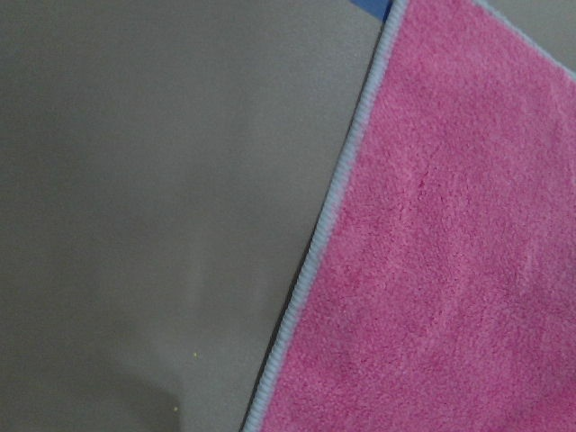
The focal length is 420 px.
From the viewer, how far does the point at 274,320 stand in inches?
6.48

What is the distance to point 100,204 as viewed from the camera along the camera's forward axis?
139 millimetres

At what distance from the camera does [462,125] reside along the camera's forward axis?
7.59 inches

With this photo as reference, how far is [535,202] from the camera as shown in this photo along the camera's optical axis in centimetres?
21.4

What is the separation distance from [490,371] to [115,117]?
0.20 meters

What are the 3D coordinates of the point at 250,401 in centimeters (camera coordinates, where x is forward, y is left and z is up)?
(16.2, 1.5, -7.1)

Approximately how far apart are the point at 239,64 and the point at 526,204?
0.519 ft

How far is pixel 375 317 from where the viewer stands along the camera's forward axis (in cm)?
18.1

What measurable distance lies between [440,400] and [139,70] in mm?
189

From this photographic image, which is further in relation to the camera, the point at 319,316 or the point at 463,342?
the point at 463,342

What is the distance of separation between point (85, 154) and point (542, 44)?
0.738 ft

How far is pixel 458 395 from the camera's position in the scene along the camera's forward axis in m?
0.20

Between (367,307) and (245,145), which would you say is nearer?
(245,145)

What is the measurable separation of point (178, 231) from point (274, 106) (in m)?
0.06

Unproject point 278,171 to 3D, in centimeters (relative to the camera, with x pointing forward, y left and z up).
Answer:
(16.2, 0.4, 1.8)

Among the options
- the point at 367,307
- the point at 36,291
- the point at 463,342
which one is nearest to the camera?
the point at 36,291

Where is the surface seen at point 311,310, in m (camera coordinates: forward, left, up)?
(0.167, -0.010, -0.037)

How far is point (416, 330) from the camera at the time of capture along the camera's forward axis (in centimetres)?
18.6

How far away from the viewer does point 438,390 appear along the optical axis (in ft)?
0.64

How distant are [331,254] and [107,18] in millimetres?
116

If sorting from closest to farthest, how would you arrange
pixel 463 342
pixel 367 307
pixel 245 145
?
1. pixel 245 145
2. pixel 367 307
3. pixel 463 342

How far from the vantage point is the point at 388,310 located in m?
0.18

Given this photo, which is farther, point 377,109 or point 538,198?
point 538,198
